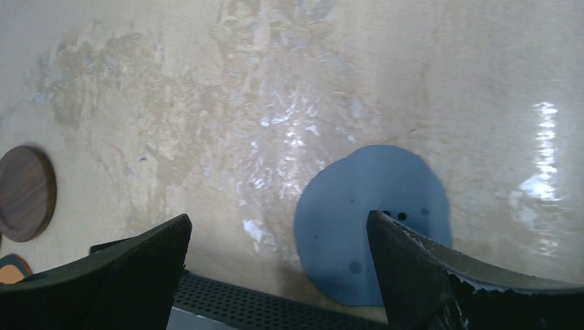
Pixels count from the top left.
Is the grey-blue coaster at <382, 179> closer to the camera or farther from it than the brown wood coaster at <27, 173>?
closer
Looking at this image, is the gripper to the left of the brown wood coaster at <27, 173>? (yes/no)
No
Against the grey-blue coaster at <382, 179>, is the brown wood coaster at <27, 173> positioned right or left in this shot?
left
